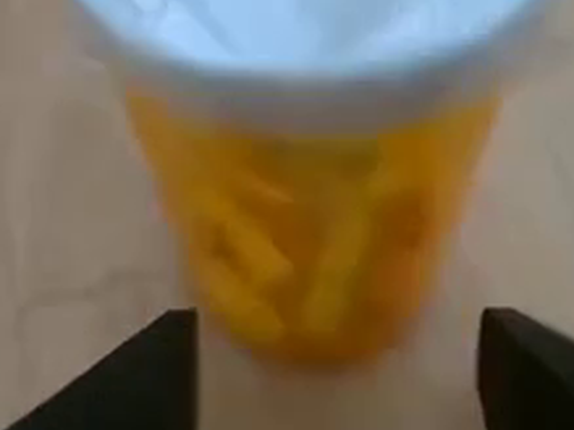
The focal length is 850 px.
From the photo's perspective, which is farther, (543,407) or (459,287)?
(459,287)

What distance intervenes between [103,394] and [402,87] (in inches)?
1.54

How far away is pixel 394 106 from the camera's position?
2.80 inches

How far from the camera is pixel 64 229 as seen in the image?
0.449 ft

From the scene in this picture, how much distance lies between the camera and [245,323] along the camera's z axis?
117 mm

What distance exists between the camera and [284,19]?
6.9cm

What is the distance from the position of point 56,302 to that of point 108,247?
0.039 ft

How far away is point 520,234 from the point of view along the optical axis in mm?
135

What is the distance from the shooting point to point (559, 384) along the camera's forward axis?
8.4 centimetres

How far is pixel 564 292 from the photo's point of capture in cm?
12.9

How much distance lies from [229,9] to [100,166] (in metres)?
0.08

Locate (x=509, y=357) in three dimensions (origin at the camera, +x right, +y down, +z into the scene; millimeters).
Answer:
(25, 16, 96)

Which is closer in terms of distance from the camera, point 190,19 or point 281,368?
point 190,19

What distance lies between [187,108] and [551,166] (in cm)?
8.5

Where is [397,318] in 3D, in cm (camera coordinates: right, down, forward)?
(1.5, 1.4, 11.7)

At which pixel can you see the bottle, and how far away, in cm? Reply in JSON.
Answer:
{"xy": [318, 35], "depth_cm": 6.8}

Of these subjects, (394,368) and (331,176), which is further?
(394,368)

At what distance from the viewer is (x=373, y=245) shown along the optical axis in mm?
94
